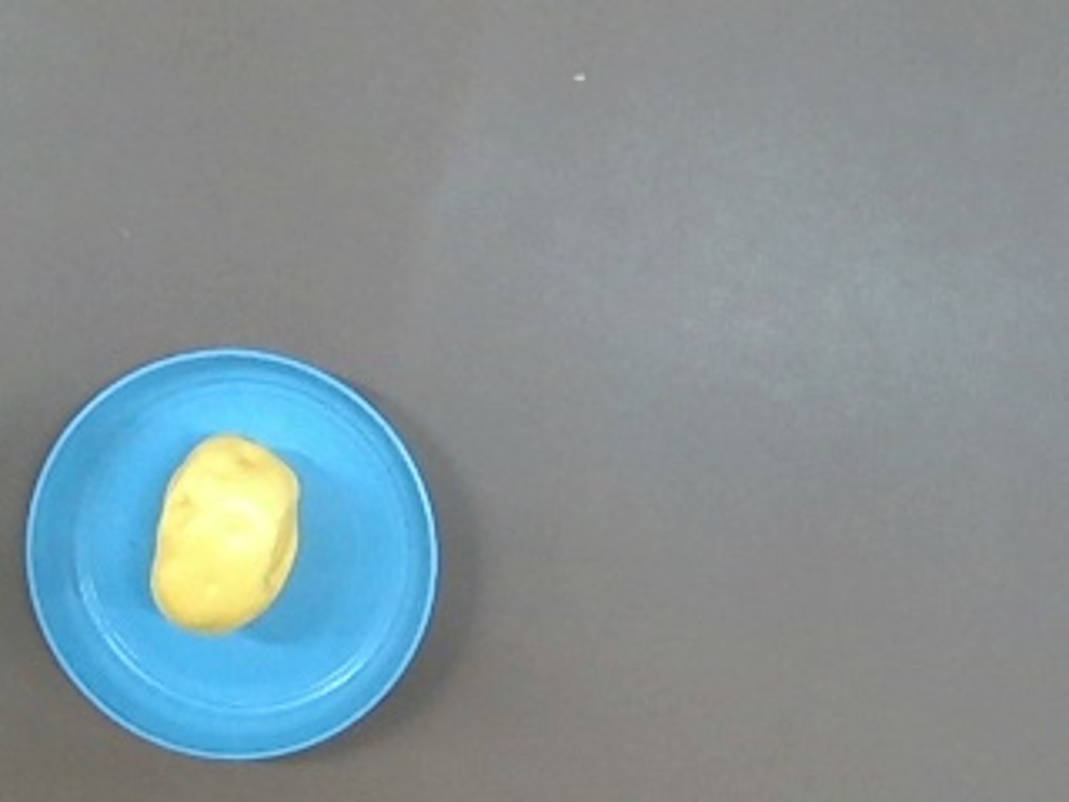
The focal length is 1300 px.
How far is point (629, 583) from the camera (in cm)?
63.8
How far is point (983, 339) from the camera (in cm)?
62.4
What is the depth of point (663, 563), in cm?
63.7
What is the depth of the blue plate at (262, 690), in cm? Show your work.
Actual span ≈ 19.6 cm
Opposite edges: (28, 554), (435, 554)
Span in the image = 435 - 28 = 407 px
Depth = focal length × actual span / span in the image = 1300 × 19.6 / 407 = 62.6 cm
